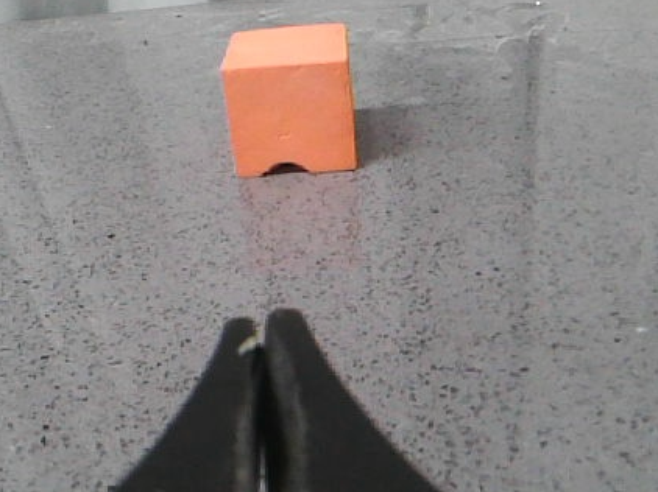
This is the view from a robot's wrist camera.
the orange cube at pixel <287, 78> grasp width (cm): 5.9
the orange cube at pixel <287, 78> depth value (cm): 35.6
